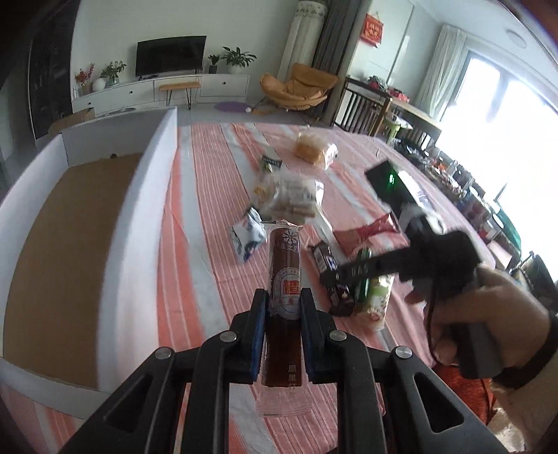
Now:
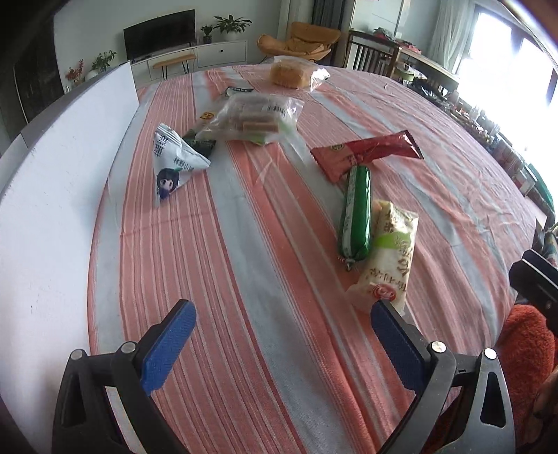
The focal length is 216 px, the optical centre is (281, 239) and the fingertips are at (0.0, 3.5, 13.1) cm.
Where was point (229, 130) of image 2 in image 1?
[284, 212]
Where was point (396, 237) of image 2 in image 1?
[381, 289]
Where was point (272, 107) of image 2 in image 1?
[309, 195]
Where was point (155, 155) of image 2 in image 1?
[245, 229]
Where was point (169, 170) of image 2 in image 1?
[255, 242]
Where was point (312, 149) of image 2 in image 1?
[334, 232]
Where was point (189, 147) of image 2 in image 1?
[263, 225]
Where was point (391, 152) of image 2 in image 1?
[381, 232]
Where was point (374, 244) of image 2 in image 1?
[369, 293]
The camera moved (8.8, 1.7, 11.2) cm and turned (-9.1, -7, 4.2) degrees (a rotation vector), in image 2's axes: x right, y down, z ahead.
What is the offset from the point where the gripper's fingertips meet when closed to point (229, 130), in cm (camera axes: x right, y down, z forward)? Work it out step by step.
In image 1: (284, 212)
Lens distortion: too large to triangulate
Depth ≈ 18.7 cm
Right of the camera ≈ -5.1 cm
Down from the camera ≈ -10.8 cm
From the fingertips = (right, down, depth) − fingertips = (-5.1, -10.8, 18.7) − (0.0, 3.5, 13.1) = (-5.1, -14.3, 5.6) cm
Would closing now pinch that exact spot? no
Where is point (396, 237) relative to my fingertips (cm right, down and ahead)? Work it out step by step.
In image 1: (381, 289)
Lens distortion: too large to triangulate
Depth ≈ 13.9 cm
Right of the camera ≈ 8.2 cm
Down from the camera ≈ -0.2 cm
From the fingertips = (right, down, depth) − fingertips = (8.2, -0.2, 13.9) − (0.0, 3.5, 13.1) = (8.2, -3.7, 0.8) cm
Would closing now pinch that exact spot? no
